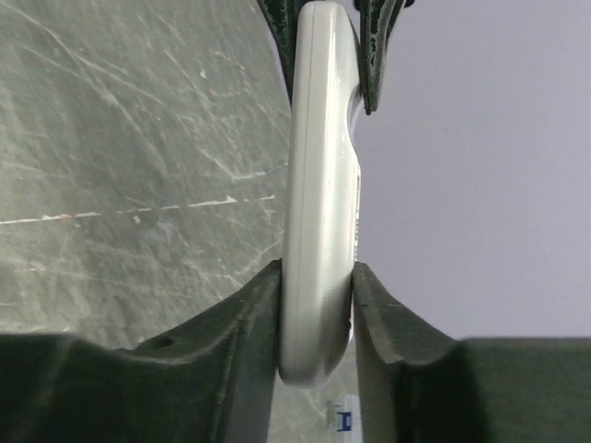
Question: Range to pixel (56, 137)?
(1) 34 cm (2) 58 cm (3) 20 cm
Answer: (1) 34 cm

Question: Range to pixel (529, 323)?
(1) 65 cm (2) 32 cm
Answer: (1) 65 cm

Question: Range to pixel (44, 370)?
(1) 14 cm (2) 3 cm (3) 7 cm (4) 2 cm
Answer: (2) 3 cm

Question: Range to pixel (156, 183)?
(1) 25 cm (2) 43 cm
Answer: (2) 43 cm

